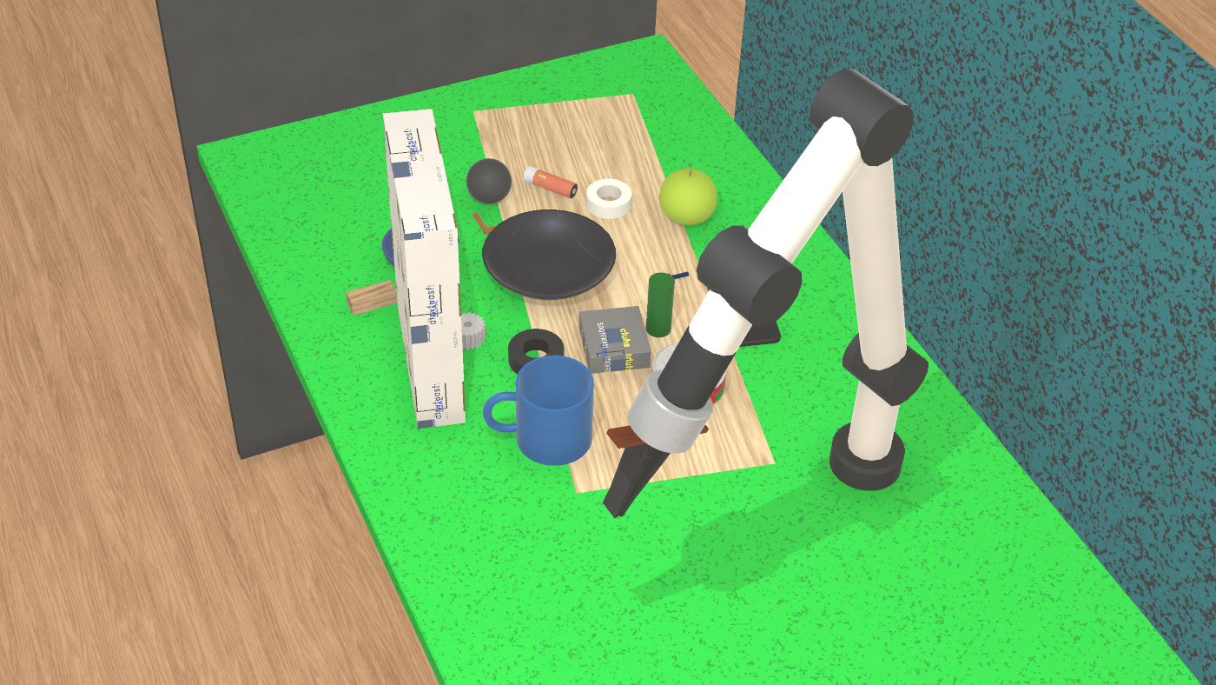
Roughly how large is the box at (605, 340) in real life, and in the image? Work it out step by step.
Real size ≈ 7.5 cm
Endpoints: (582, 343), (646, 336)
Size in pixels = sqrt((646 - 582)^2 + (343 - 336)^2) = 64 px
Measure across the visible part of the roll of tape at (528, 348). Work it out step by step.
Real size ≈ 6.5 cm
Endpoints: (508, 357), (558, 336)
Size in pixels = sqrt((558 - 508)^2 + (357 - 336)^2) = 54 px
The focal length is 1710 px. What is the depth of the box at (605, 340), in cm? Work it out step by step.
Distance = focal length * real size / size in pixels = 1710 * 7.5 / 64 = 200.4 cm
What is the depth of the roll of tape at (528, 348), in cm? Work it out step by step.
Distance = focal length * real size / size in pixels = 1710 * 6.5 / 54 = 205.8 cm
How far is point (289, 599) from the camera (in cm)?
256.9
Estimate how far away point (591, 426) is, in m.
1.893
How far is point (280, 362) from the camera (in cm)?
266.0
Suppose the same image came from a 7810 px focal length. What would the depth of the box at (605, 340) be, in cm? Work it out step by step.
Distance = focal length * real size / size in pixels = 7810 * 7.5 / 64 = 915.2 cm
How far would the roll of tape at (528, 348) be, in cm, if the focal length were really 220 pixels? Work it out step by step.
Distance = focal length * real size / size in pixels = 220 * 6.5 / 54 = 26.5 cm
